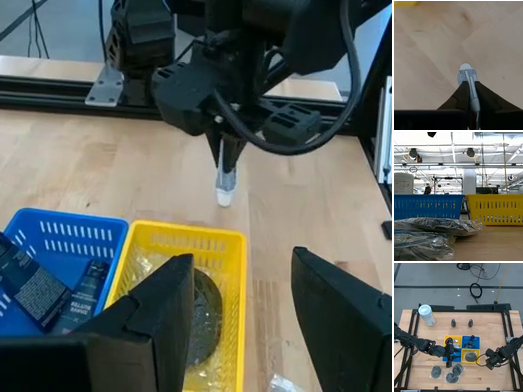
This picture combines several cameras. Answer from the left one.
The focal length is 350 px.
In this picture, how far from the camera is the desk at (20, 153)? Round it.
approximately 50 cm
Find the depth of the yellow basket at (183, 242). Round it.
approximately 35 cm
How far away from the viewer does the surface at (296, 353) sit? Round it.
approximately 32 cm
Camera distance of the surface at (59, 238)? Round it.
approximately 37 cm
The surface at (290, 247) or the surface at (184, 355), farther from camera?
the surface at (290, 247)
